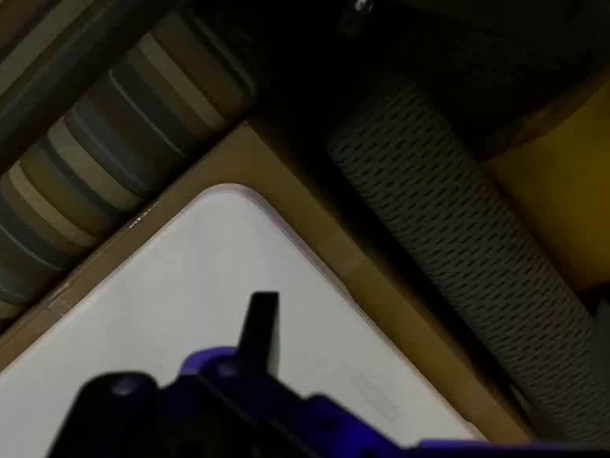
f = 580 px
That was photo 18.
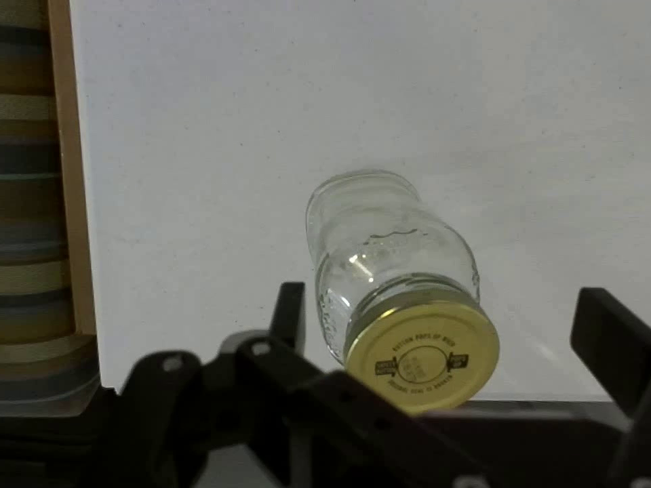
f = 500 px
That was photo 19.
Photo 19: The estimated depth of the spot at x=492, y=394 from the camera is 44 cm.
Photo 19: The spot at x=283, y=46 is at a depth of 32 cm.
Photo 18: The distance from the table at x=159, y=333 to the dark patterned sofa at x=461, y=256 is 36 cm.
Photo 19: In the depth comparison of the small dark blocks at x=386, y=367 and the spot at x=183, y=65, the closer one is the small dark blocks at x=386, y=367.
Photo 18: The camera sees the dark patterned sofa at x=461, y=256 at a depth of 68 cm.
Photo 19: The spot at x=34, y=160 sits 38 cm from the camera.
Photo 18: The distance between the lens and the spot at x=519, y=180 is 72 cm.
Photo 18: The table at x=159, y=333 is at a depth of 64 cm.
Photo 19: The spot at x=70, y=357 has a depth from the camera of 45 cm.
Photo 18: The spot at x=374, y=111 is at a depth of 64 cm.
